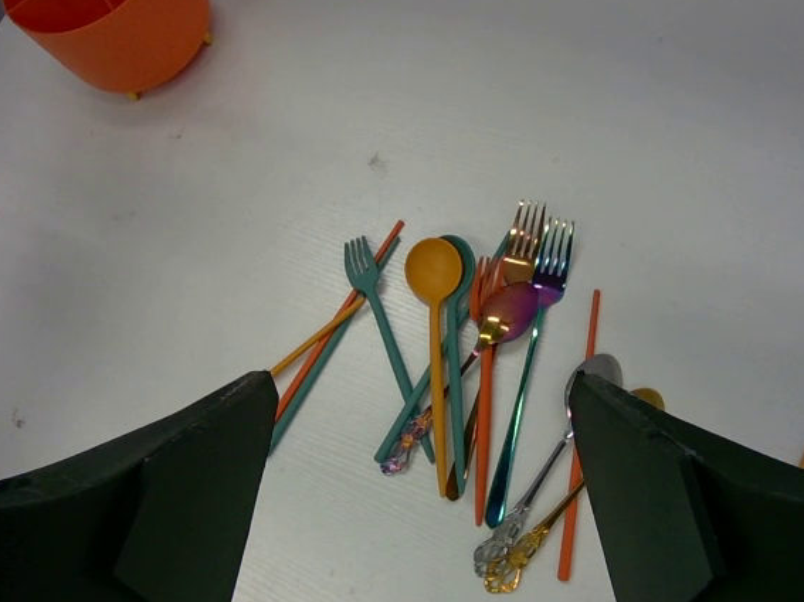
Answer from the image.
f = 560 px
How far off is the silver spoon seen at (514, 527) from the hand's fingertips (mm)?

The gap is 240 millimeters.

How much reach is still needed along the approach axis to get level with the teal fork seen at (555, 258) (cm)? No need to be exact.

Around 20 centimeters to go.

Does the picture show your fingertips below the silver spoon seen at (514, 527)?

No.

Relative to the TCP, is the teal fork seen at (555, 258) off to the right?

yes

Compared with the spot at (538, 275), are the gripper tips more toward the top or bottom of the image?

The gripper tips are nearer the bottom of the image than the spot at (538, 275).

